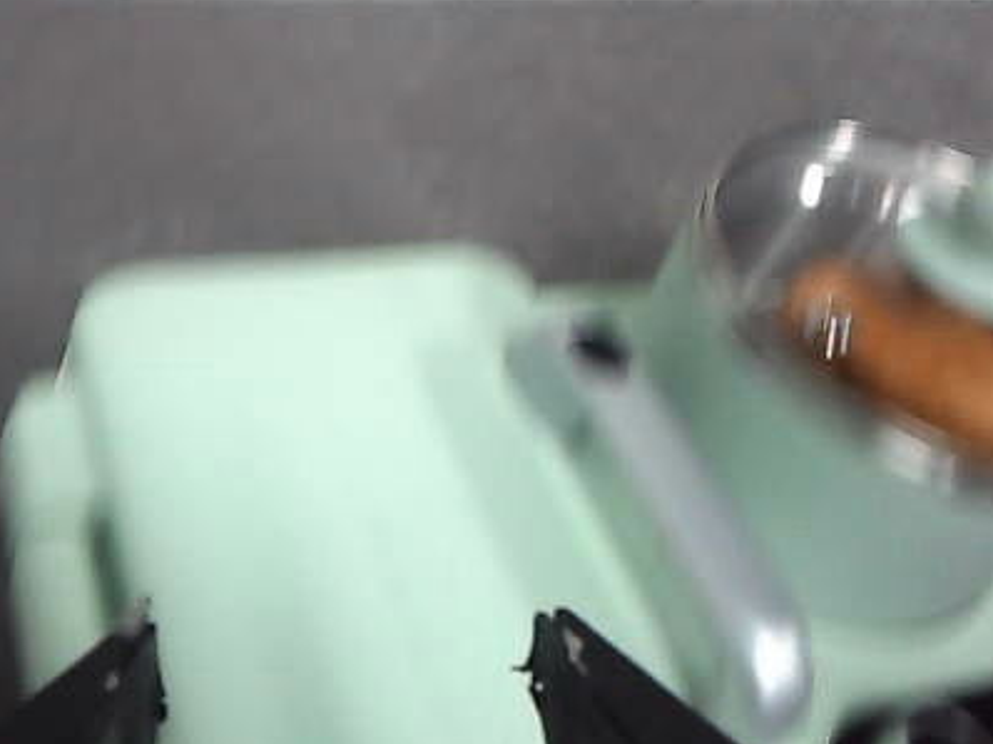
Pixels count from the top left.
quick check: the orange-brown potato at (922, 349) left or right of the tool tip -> Right.
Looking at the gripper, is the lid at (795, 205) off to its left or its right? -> Right.
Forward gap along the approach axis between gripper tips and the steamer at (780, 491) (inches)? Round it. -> 8 in.
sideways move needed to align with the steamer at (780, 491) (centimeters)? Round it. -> 13 cm right.
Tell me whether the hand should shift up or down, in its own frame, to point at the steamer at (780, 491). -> Down.
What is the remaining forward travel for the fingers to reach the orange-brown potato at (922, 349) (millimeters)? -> 221 mm.
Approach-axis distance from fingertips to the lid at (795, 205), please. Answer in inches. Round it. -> 11 in.
